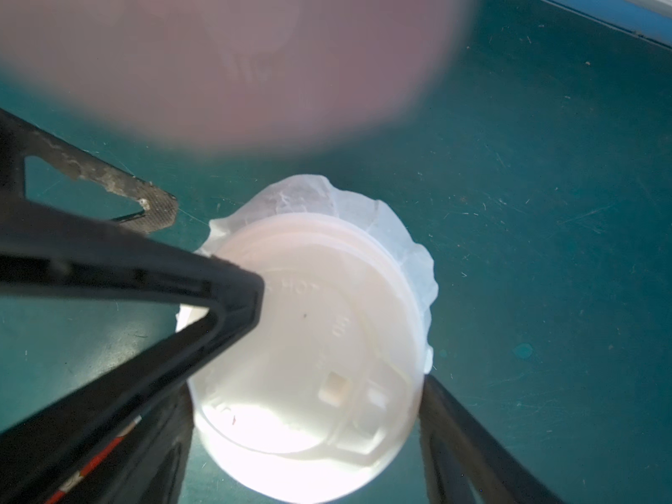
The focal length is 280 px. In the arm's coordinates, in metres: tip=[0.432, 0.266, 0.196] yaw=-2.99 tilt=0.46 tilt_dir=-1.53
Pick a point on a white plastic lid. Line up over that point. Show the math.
White plastic lid: at (305, 400)
Going straight down, the gripper lands at: (299, 403)
Offset right in the image ≈ 0.002 m
Offset up in the image ≈ 0.005 m
Image right, in the arm's axes = (cos(yaw), sin(yaw)) = (cos(-2.99), sin(-2.99)) = (-0.989, -0.151)
Image up, in the arm's axes = (-sin(yaw), cos(yaw)) = (0.151, -0.989)
Move = offset right * image right + offset up * image up = 0.002 * (-0.989, -0.151) + 0.005 * (0.151, -0.989) = (-0.001, -0.005) m
Target = tip + move = (0.432, 0.266) + (-0.001, -0.005) = (0.431, 0.261) m
Length of the move = sqrt((-0.001)^2 + (-0.005)^2) = 0.005 m
Already lined up (within 0.02 m)? 0.005 < 0.02, so yes
